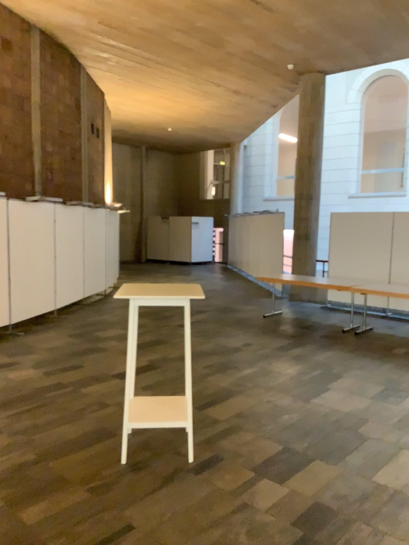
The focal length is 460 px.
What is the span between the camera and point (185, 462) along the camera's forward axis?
314cm

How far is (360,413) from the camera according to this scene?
4012 mm

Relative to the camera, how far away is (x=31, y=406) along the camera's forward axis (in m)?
4.00

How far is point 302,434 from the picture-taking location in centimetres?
359

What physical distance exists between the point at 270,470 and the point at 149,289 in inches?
57.9

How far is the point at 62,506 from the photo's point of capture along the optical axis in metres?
2.64

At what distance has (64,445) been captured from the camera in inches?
132

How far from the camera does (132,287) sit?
317cm

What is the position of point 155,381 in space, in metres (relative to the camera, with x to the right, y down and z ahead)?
(-0.48, 1.14, 4.53)

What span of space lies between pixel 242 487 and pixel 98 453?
3.48 ft

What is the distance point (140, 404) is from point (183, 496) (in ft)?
2.62

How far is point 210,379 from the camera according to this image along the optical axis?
4770 mm

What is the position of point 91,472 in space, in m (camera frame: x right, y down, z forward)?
(-0.73, 1.35, 2.99)

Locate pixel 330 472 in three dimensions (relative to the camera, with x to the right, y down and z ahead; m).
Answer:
(0.85, 1.38, 3.06)

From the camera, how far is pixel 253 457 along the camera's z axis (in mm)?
3221
